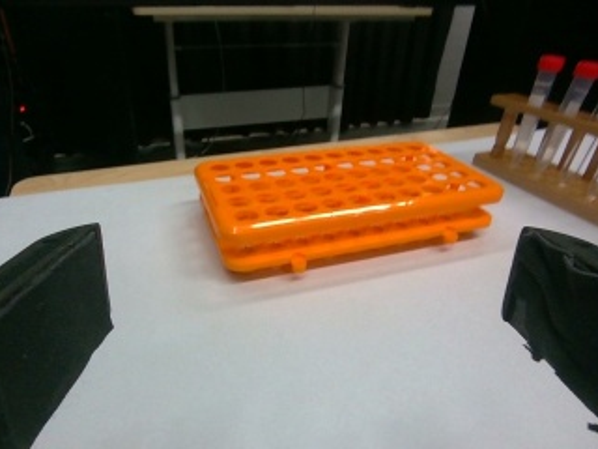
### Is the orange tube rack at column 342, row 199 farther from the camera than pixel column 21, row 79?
no

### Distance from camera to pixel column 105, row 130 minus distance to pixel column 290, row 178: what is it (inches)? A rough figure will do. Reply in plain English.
by 51 inches

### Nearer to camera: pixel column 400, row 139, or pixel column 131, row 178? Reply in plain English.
Pretty sure it's pixel column 131, row 178.

